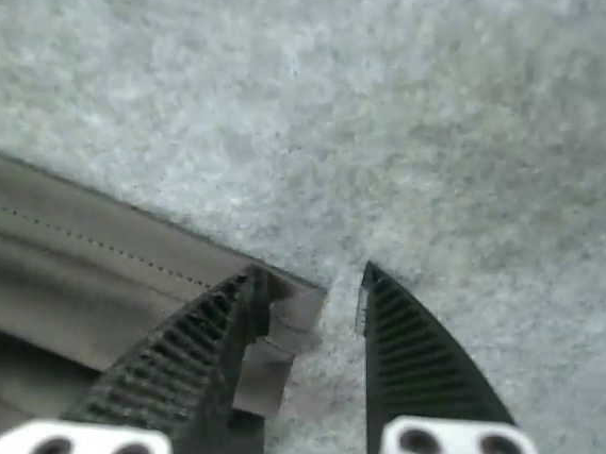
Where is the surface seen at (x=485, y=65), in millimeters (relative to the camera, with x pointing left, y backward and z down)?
(-41, -108, -37)

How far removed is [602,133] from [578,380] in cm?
8.1

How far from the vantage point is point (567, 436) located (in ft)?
0.534

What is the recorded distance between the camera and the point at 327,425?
171mm

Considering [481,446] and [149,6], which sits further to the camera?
[149,6]

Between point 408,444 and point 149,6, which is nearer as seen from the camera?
point 408,444

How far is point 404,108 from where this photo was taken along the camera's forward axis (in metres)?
0.115

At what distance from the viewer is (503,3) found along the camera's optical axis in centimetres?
10.2

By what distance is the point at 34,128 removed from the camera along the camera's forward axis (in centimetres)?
12.8

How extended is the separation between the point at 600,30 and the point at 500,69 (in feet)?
0.071

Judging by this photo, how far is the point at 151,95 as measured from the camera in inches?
4.79

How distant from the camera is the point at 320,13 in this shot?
10.7 cm

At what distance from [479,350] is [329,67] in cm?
9.6

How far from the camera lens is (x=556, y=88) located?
0.109 m

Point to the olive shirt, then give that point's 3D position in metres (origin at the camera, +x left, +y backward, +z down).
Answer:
(100, 278), at (0.061, -0.148, 0.016)

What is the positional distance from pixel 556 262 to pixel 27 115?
5.75 inches

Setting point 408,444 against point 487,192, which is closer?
point 408,444

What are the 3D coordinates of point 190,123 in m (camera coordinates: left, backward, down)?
(0.029, -0.124, -0.027)
